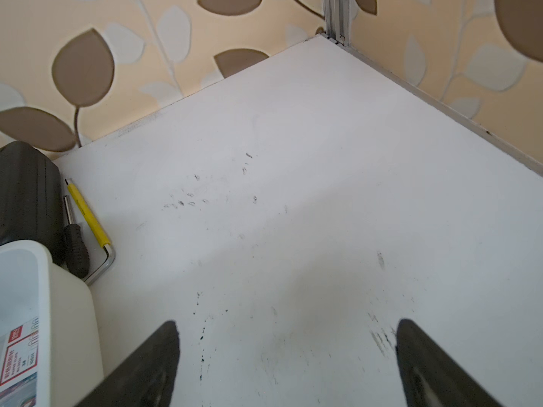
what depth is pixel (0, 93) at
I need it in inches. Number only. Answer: 14.8
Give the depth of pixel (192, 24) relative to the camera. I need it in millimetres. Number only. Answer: 414
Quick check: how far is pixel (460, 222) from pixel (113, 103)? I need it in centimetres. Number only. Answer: 52.0
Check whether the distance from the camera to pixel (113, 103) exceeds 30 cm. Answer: yes
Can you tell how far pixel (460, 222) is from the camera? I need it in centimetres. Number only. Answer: 22.2
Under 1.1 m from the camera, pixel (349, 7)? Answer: yes
